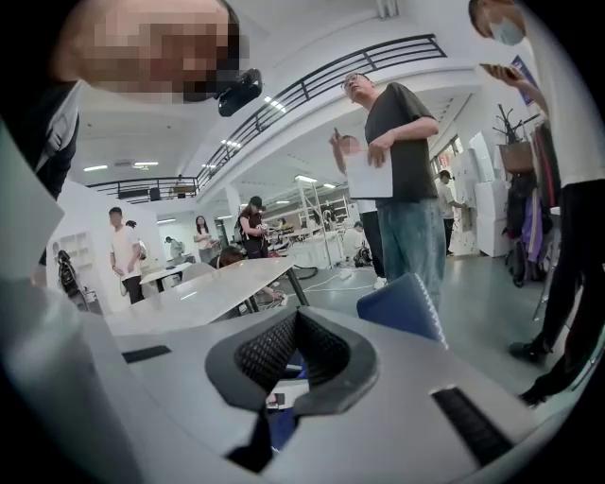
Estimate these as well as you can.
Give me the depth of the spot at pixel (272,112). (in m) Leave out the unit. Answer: 2.42
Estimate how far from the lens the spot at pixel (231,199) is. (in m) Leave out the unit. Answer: 3.48
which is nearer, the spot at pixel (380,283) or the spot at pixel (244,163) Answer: spot at pixel (380,283)
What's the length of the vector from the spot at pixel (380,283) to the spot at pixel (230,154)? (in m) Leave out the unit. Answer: 4.61
